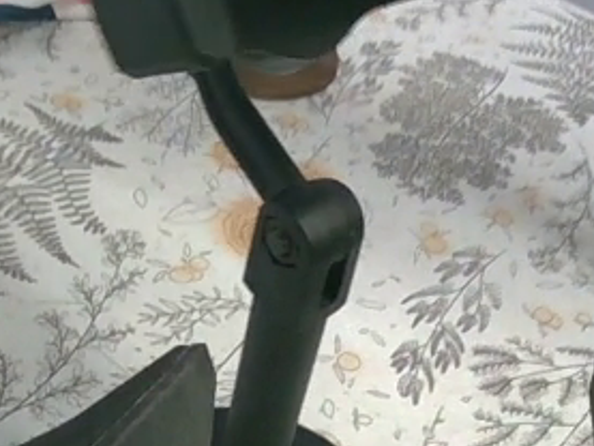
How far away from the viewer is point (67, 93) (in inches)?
18.21

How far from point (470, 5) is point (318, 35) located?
48.1 centimetres

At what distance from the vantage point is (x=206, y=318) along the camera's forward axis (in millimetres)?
367

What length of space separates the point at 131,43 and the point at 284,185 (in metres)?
0.049

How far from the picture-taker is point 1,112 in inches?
17.39

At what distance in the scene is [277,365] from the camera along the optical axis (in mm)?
213

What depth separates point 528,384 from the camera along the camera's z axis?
0.369 meters

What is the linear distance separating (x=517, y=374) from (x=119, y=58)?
10.42 inches

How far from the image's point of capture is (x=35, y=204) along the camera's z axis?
39.9 cm

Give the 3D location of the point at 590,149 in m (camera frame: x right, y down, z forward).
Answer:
(0.170, -0.043, 0.516)

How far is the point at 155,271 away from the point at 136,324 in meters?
0.030

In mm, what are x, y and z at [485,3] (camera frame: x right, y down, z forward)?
(132, -152, 634)

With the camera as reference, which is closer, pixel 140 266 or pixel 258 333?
pixel 258 333

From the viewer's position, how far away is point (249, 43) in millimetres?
164

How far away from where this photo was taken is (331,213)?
0.623 ft

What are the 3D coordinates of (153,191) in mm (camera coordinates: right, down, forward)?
(-61, -13, 418)

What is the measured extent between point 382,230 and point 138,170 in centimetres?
11.3

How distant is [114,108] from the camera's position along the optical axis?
1.507 feet

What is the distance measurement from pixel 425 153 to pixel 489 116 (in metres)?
0.063
